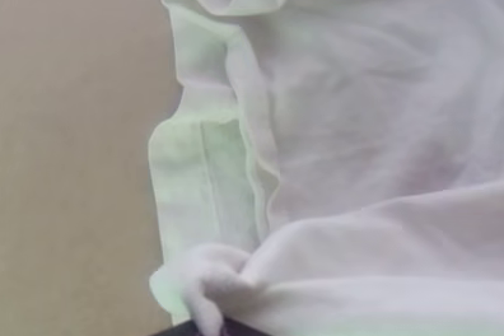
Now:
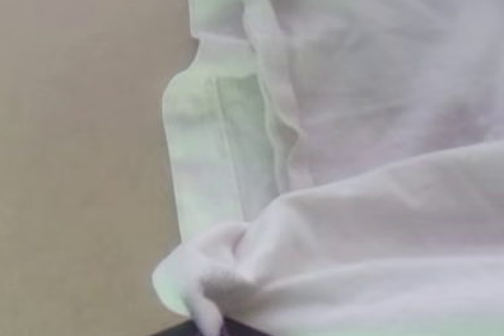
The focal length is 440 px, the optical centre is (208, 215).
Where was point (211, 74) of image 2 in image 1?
[195, 119]
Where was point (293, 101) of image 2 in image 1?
[273, 147]
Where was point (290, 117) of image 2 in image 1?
[270, 163]
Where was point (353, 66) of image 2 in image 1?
[334, 106]
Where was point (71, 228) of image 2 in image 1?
[64, 263]
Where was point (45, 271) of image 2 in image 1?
[39, 304]
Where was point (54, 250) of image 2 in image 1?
[47, 283]
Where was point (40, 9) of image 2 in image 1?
[33, 44]
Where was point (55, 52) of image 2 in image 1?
[47, 89]
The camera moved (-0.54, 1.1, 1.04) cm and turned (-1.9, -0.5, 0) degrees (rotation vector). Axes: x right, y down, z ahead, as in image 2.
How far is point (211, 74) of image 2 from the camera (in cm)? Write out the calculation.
In image 1: (195, 119)
Lens distortion: too large to triangulate
Depth by eye ≈ 21.0 cm
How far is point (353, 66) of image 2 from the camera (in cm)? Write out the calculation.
In image 1: (334, 106)
Lens distortion: too large to triangulate
Depth by eye ≈ 20.3 cm
